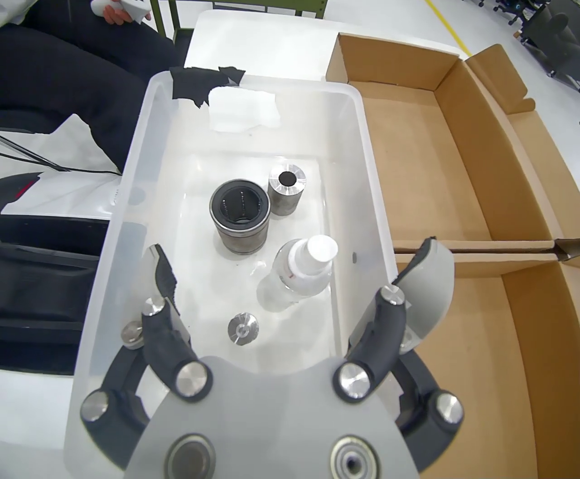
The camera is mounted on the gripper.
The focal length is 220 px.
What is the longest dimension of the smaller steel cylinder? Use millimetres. 60
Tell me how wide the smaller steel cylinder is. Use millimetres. 35
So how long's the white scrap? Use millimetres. 71
